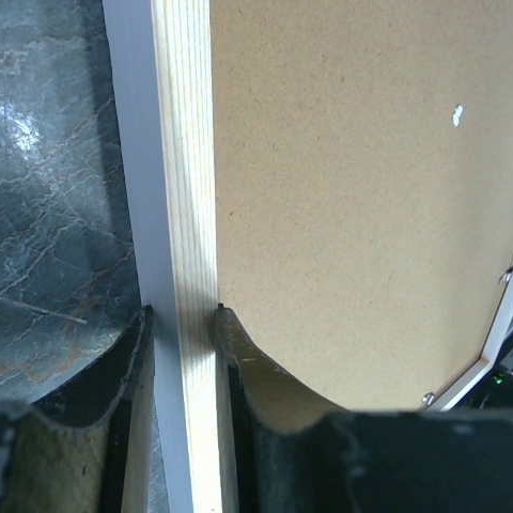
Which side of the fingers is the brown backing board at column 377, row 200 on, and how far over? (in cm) For the brown backing board at column 377, row 200: 8.5 cm to the right.
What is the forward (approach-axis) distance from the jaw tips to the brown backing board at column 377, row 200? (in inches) About 2.7 in, forward only.
